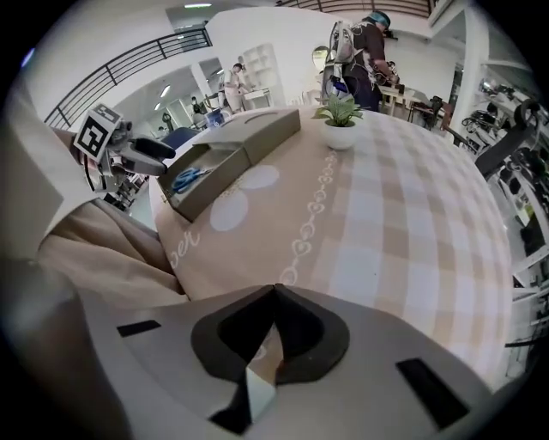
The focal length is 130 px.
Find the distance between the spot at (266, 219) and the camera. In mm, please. 151 mm
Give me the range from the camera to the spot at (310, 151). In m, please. 0.211 m
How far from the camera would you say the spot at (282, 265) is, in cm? 11.8 cm
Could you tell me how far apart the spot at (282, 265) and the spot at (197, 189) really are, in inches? 6.1 in
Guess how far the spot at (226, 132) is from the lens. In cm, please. 24.8 cm
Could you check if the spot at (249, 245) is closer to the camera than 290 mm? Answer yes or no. yes
